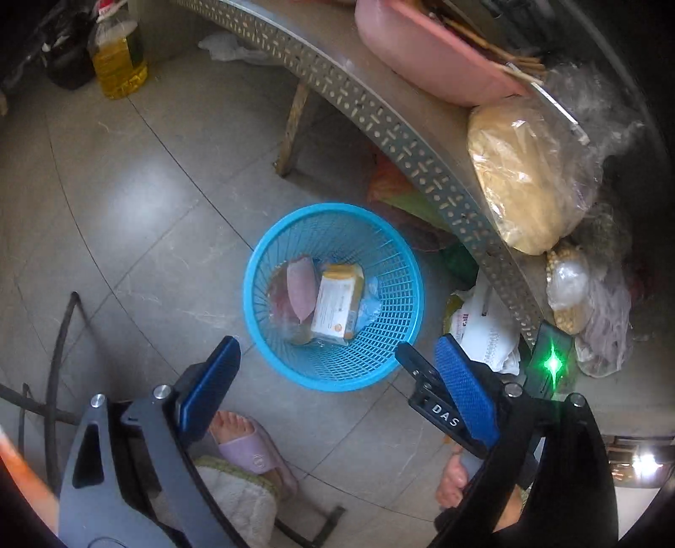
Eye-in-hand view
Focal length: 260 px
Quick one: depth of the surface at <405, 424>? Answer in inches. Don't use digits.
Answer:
Twenty-two inches.
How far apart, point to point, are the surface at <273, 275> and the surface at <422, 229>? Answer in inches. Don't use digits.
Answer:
Thirteen inches.
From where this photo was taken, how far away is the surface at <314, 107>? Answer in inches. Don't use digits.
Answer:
Fourteen inches.
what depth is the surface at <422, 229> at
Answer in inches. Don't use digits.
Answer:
Twenty-two inches.
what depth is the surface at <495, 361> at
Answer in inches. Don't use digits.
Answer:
Sixteen inches.
